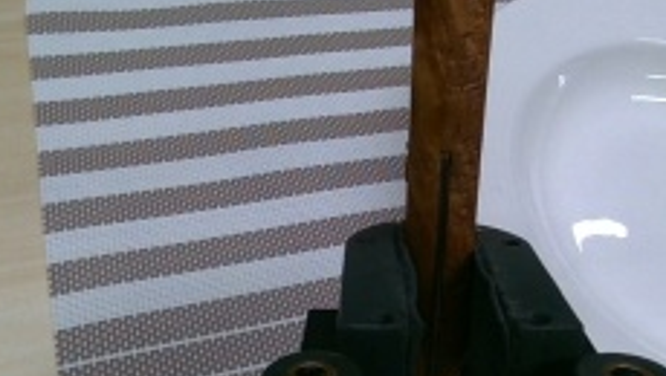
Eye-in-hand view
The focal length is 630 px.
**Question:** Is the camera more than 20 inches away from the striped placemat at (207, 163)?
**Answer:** no

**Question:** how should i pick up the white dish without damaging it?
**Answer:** grip it gently by the rim and keep it level so it doesn't slip or chip.

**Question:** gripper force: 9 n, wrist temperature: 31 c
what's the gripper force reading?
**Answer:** 9 n

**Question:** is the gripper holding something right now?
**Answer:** yes, it has something brown gripped between its jaws.

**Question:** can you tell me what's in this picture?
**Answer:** a black gripper is holding a brown wooden-looking piece over a striped mat, with a shiny white dish on the right and a bit of pale tabletop on the left.

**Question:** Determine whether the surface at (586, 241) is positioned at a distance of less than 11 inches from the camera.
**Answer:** yes

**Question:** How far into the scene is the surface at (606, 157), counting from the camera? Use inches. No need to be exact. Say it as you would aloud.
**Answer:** nine inches

